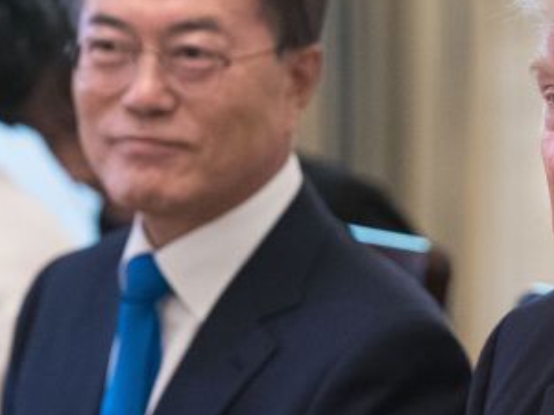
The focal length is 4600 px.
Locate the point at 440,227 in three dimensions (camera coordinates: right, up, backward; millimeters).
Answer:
(391, -48, -11002)

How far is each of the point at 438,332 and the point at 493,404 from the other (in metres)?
0.76

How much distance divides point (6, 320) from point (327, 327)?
4.25 ft

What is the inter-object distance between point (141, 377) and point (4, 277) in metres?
1.09

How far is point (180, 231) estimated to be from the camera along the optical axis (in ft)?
19.2

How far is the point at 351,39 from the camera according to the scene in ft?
35.7

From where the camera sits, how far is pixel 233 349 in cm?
562

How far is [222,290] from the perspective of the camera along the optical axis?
5761 mm

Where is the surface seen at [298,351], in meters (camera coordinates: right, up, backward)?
(0.03, -0.17, -5.53)

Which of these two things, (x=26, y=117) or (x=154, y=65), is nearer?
(x=154, y=65)

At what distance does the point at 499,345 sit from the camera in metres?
4.89

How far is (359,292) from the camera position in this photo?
559 centimetres

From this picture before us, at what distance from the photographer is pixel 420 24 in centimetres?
1080

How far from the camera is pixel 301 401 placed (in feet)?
17.9

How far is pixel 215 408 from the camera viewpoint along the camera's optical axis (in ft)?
18.2

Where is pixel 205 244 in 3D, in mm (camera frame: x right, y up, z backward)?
(-89, -46, -5790)

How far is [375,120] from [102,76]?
505 centimetres

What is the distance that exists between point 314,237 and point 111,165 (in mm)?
273

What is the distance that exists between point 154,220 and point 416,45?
16.4 feet

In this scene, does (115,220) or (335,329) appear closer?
(335,329)

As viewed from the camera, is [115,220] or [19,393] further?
[115,220]
